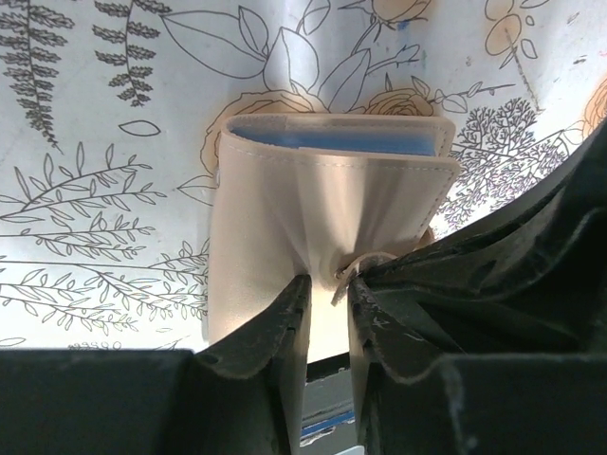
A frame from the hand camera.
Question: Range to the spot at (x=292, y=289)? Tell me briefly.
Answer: Somewhere near 12.6 centimeters.

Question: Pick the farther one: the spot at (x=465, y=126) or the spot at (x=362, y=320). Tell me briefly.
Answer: the spot at (x=465, y=126)

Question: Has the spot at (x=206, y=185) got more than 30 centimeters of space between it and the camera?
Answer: nope

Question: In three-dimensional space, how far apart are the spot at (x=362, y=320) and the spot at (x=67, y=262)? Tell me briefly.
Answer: Roughly 9.1 centimeters in a straight line.

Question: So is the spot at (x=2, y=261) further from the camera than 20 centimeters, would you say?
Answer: nope

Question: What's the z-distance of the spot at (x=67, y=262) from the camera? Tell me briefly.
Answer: I'd estimate 12.7 centimeters.

